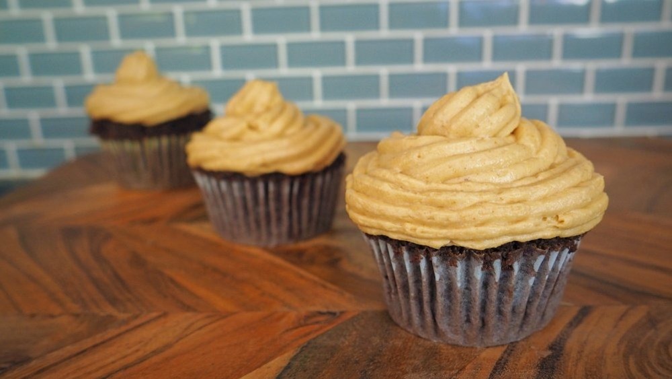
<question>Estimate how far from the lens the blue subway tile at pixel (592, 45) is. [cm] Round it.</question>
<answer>80 centimeters.</answer>
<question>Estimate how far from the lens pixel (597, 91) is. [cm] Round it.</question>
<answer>82 centimeters.</answer>
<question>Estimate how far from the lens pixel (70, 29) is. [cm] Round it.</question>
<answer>84 centimeters.</answer>
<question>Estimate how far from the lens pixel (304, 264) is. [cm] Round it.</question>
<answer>59 centimeters.</answer>
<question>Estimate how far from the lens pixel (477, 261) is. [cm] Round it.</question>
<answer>46 centimeters.</answer>
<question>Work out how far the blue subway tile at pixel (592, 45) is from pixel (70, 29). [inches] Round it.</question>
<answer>17 inches.</answer>
